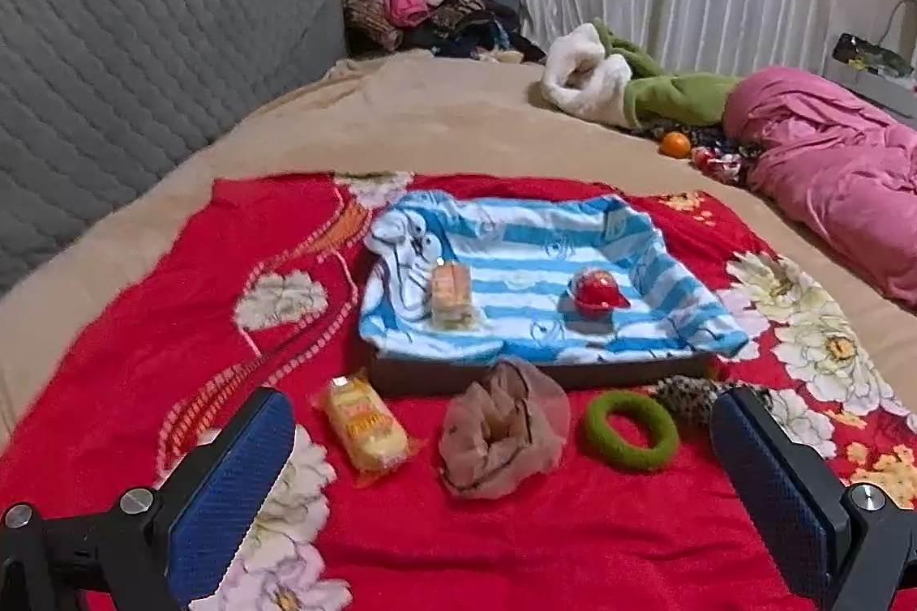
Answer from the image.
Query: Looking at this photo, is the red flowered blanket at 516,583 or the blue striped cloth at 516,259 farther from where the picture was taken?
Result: The blue striped cloth.
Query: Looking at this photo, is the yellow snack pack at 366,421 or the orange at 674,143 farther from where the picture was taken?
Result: The orange.
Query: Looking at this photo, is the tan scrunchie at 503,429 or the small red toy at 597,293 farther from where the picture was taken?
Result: The small red toy.
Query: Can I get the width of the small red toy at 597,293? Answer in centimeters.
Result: 5cm.
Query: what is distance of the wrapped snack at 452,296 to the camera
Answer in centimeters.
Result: 47cm.
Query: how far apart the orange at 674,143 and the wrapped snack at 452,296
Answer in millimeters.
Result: 750mm.
